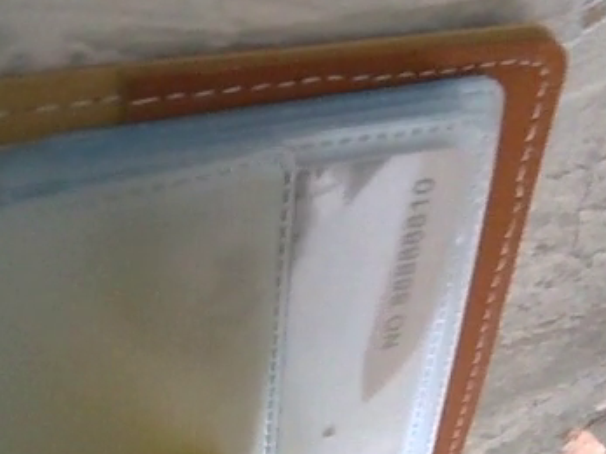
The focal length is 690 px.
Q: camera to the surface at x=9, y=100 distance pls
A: 6.0 centimetres
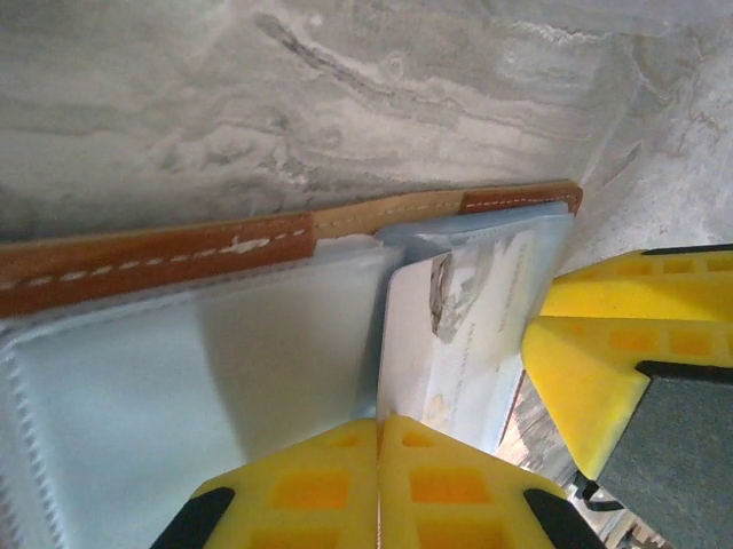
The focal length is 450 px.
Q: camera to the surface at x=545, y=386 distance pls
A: 12.6 centimetres
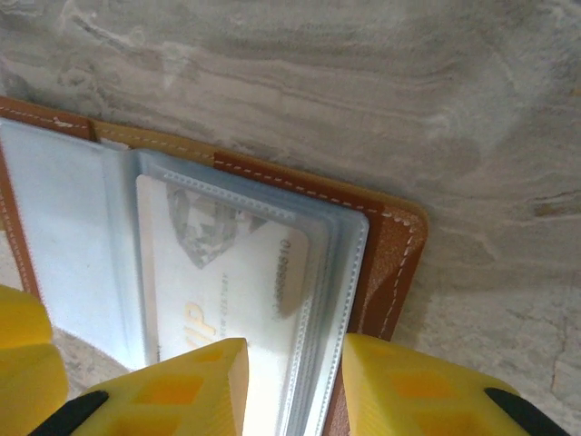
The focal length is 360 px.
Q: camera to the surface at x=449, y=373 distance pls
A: 6.8 centimetres
